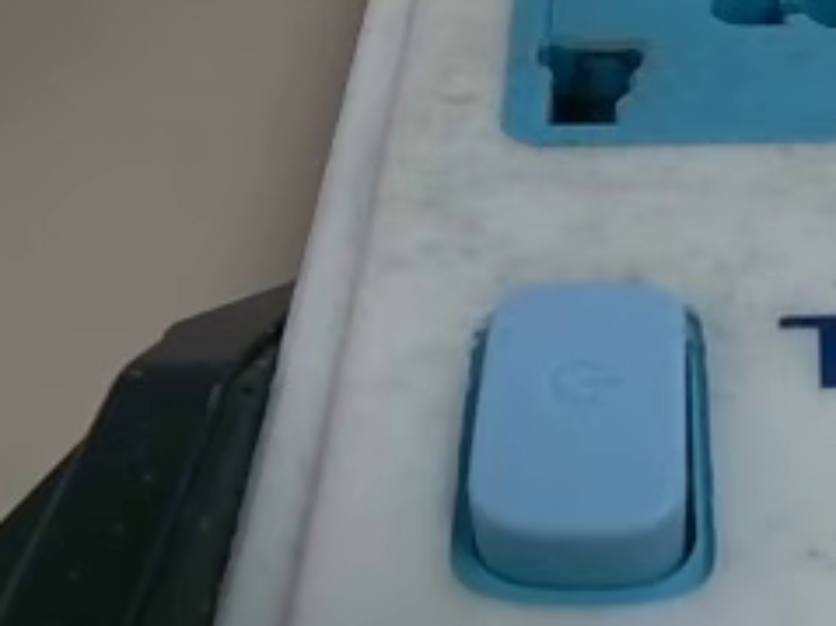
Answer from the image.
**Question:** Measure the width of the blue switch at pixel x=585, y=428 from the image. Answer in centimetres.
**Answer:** 1.1 centimetres

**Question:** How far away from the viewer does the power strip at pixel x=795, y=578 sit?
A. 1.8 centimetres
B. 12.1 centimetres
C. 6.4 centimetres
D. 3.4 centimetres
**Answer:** C. 6.4 centimetres

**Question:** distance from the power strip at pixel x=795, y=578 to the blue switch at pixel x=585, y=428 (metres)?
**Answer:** 0.012 metres

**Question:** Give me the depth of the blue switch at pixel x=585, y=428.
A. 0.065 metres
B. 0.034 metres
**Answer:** A. 0.065 metres

